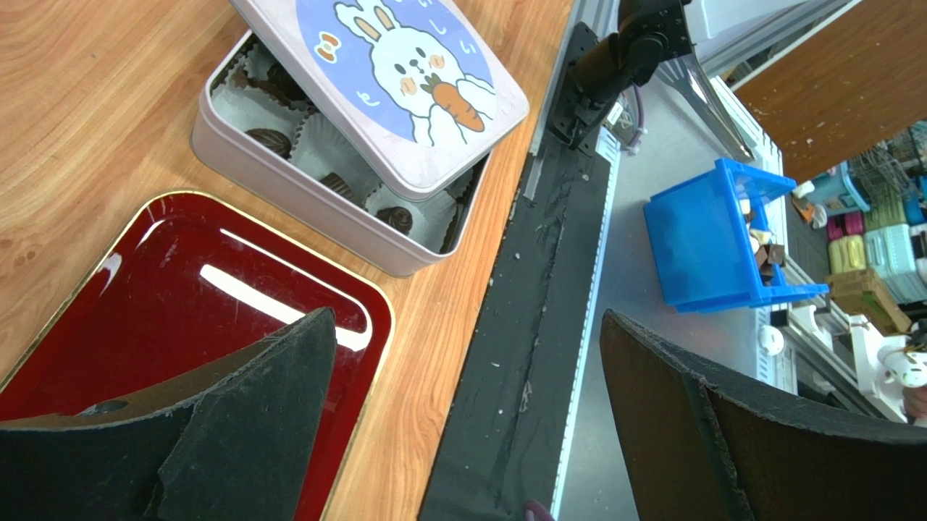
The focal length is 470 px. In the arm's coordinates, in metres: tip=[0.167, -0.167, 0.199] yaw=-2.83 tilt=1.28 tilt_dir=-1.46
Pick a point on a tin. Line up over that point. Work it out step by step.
Tin: pixel (284, 179)
Spot straight below the gripper: (300, 377)
Error right in the image ≈ -0.036 m
Error up in the image ≈ 0.113 m
Image right, in the arm's axes = (cos(yaw), sin(yaw)) = (cos(-2.83), sin(-2.83)) = (-0.952, -0.307)
Image up, in the arm's axes = (-sin(yaw), cos(yaw)) = (0.307, -0.952)
Move = error right * image right + error up * image up = -0.036 * (-0.952, -0.307) + 0.113 * (0.307, -0.952) = (0.069, -0.097) m
Target = tip + move = (0.167, -0.167) + (0.069, -0.097) = (0.236, -0.264) m
Distance to move = sqrt(0.069^2 + (-0.097)^2) = 0.119 m
Lined up before the move (within 0.02 m)? 0.119 >= 0.02, so no
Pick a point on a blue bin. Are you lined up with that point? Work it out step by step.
Blue bin: pixel (712, 234)
Spot straight below the gripper: (300, 377)
Error right in the image ≈ 0.394 m
Error up in the image ≈ 0.174 m
Image right, in the arm's axes = (cos(yaw), sin(yaw)) = (cos(-2.83), sin(-2.83)) = (-0.952, -0.307)
Image up, in the arm's axes = (-sin(yaw), cos(yaw)) = (0.307, -0.952)
Move = error right * image right + error up * image up = 0.394 * (-0.952, -0.307) + 0.174 * (0.307, -0.952) = (-0.322, -0.287) m
Target = tip + move = (0.167, -0.167) + (-0.322, -0.287) = (-0.155, -0.454) m
Distance to move = sqrt((-0.322)^2 + (-0.287)^2) = 0.431 m
Lined up (within 0.02 m)? 0.431 >= 0.02, so no
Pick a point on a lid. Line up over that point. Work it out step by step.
Lid: pixel (381, 76)
Spot straight below the gripper: (300, 377)
Error right in the image ≈ 0.009 m
Error up in the image ≈ 0.194 m
Image right, in the arm's axes = (cos(yaw), sin(yaw)) = (cos(-2.83), sin(-2.83)) = (-0.952, -0.307)
Image up, in the arm's axes = (-sin(yaw), cos(yaw)) = (0.307, -0.952)
Move = error right * image right + error up * image up = 0.009 * (-0.952, -0.307) + 0.194 * (0.307, -0.952) = (0.051, -0.187) m
Target = tip + move = (0.167, -0.167) + (0.051, -0.187) = (0.218, -0.354) m
Distance to move = sqrt(0.051^2 + (-0.187)^2) = 0.194 m
Lined up before the move (within 0.02 m)? 0.194 >= 0.02, so no
